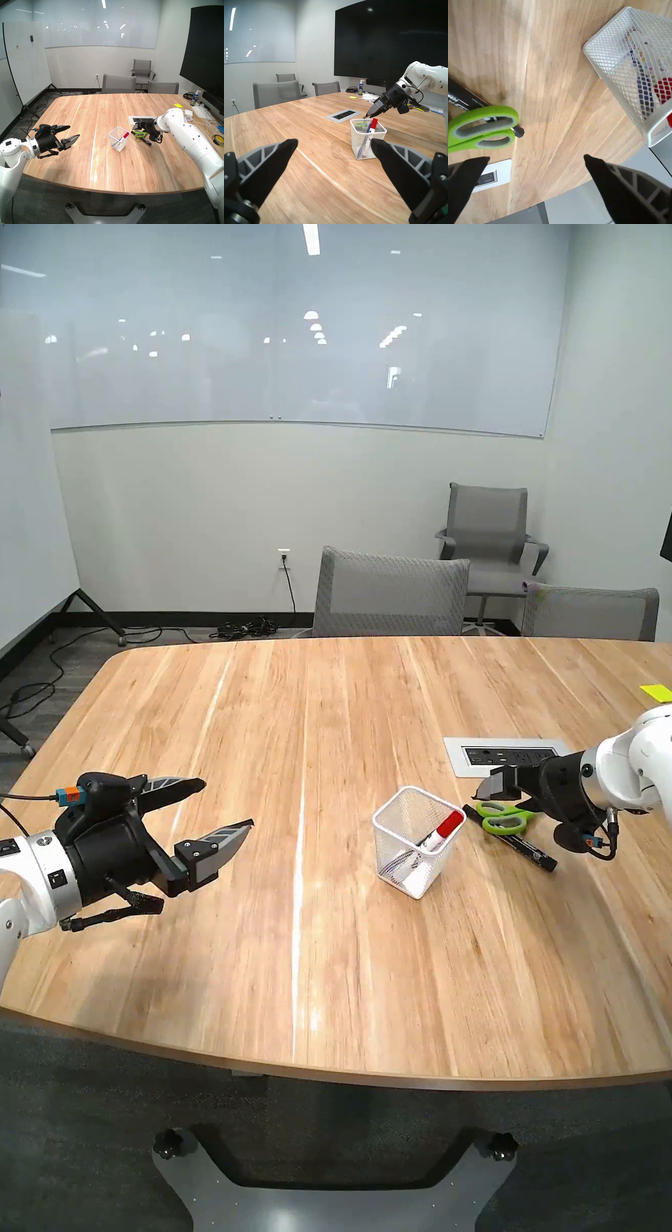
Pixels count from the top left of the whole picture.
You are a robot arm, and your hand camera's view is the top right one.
Q1. How far off is the scissors at (471, 132) from whoever took this picture?
A1. 14.7cm.

Q2. From the camera's point of view, which is nearer: pixel (515, 19) or pixel (498, 108)?
A2. Pixel (515, 19).

Q3. Out of pixel (592, 0) and pixel (519, 195), which one is the farther away?
A3. Pixel (519, 195).

Q4. From the camera's point of view, is pixel (649, 167) or pixel (644, 102) farther away?
A4. Pixel (649, 167).

Q5. How far does the camera sit from pixel (548, 7)?
A5. 12.4cm.

Q6. Measure the scissors at (471, 132) to pixel (649, 167), straight line.
A6. 225.3cm.

